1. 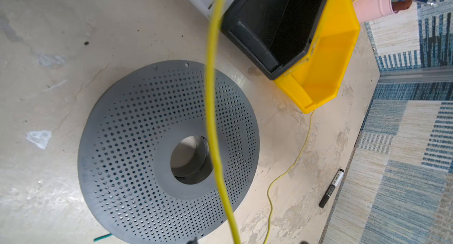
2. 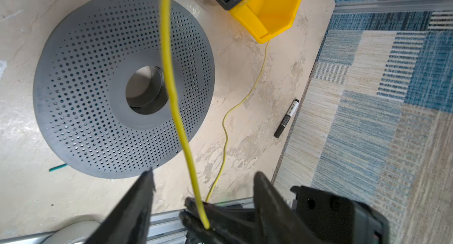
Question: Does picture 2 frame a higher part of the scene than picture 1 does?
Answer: no

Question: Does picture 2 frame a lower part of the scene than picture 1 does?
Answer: yes

